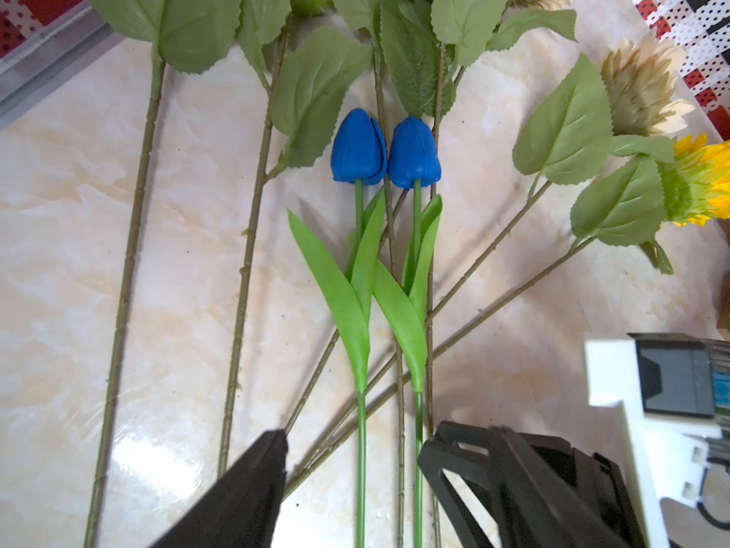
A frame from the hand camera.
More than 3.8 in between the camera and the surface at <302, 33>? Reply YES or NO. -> YES
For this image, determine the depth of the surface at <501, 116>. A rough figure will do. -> Close to 10 in.
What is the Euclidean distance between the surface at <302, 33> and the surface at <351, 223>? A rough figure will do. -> Straight line: 5 in.
